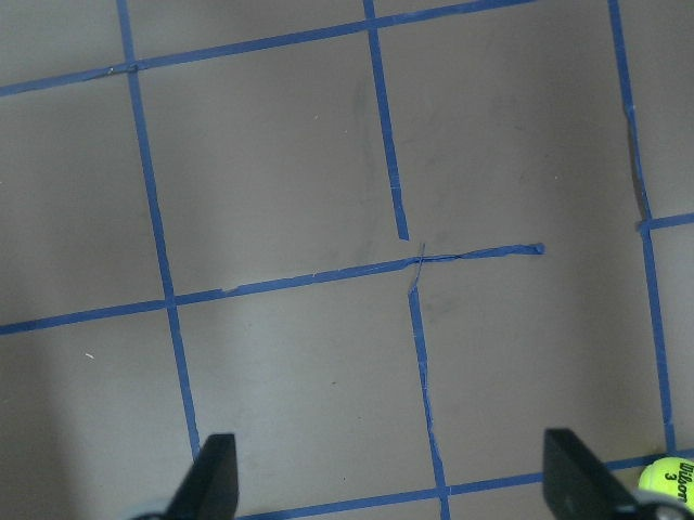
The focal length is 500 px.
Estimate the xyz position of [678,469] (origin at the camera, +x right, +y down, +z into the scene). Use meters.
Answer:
(0.314, 0.198, 0.477)

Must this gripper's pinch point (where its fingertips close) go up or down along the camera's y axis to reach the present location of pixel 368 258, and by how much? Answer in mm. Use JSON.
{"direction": "up", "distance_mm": 61}

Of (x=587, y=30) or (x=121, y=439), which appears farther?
(x=121, y=439)

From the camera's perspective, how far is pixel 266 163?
504 millimetres

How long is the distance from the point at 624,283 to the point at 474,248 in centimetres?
15.3

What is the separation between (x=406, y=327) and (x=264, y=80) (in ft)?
0.934

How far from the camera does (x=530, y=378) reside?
50.9cm

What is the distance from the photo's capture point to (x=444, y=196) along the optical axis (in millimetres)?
502

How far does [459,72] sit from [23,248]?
475mm

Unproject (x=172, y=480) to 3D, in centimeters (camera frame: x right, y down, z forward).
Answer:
(-18.3, 22.8, 52.3)

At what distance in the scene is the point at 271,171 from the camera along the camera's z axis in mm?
504

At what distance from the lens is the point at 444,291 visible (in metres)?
0.507

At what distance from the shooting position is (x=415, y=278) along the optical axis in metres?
0.507

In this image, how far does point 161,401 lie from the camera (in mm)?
519

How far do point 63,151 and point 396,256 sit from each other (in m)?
0.352

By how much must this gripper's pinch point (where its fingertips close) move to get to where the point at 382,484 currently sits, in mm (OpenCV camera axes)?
(23, 173, 358)

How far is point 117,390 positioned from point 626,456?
526 mm

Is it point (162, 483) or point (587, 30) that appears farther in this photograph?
point (162, 483)

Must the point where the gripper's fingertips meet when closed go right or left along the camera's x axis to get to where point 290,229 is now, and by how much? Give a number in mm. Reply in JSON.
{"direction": "left", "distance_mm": 71}

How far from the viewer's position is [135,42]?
1.640ft

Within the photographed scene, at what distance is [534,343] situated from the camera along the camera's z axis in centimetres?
50.8

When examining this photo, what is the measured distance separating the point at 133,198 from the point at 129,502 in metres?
0.317

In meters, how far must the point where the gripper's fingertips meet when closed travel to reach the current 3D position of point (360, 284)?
0.350

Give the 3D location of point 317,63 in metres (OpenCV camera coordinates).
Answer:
(-0.031, -0.196, 0.497)
